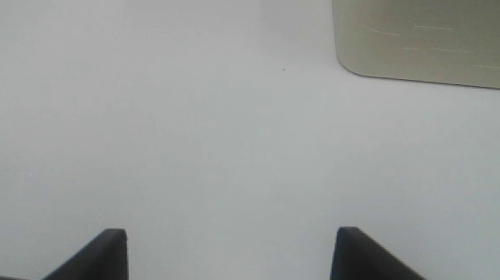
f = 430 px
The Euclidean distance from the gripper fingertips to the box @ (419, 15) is 344 mm.
